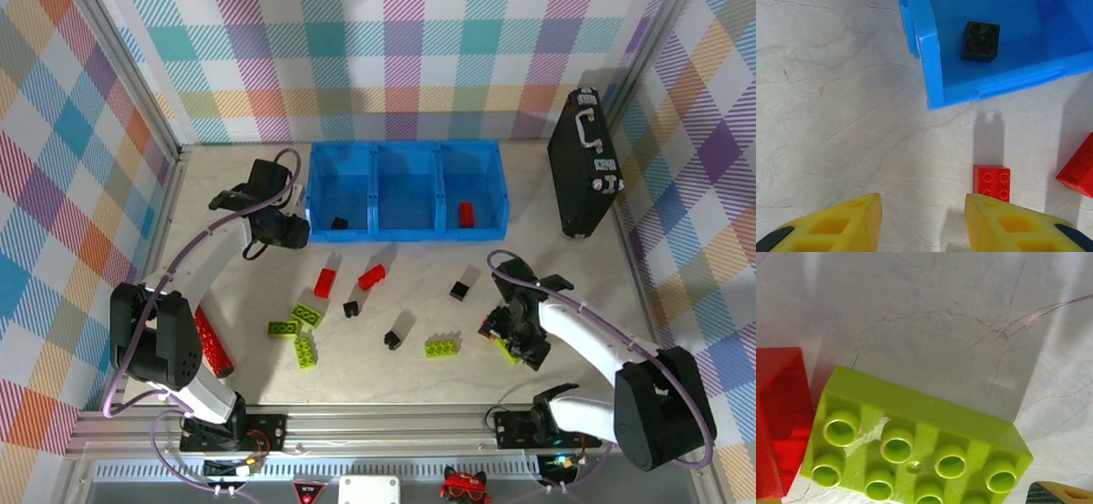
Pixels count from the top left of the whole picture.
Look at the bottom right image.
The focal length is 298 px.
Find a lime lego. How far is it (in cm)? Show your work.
Location: (916, 458)
Opposite edges: (814, 420), (1015, 487)
Size in pixels = sqrt((1015 - 814)^2 + (487 - 420)^2) = 212 px
Real size ≈ 6.1 cm
Distance from the camera = focal length * real size / size in pixels = 298 * 6.1 / 212 = 8.6 cm
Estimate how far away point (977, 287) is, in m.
0.084
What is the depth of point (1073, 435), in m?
0.105
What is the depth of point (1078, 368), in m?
0.094
